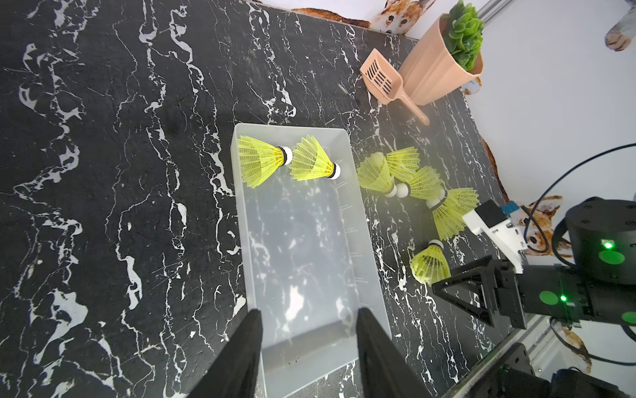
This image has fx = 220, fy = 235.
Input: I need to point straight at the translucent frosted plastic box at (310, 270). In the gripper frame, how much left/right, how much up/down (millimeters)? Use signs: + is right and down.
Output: (-1, 151)
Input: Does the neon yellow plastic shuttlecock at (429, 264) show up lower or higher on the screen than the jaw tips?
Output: Higher.
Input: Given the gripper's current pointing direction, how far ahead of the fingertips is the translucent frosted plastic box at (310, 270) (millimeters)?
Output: 181
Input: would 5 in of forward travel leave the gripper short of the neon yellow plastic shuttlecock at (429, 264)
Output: Yes.
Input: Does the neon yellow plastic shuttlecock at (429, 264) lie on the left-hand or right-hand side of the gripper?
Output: right
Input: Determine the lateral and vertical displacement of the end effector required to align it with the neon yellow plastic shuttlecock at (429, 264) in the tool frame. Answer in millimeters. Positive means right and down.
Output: (217, 203)
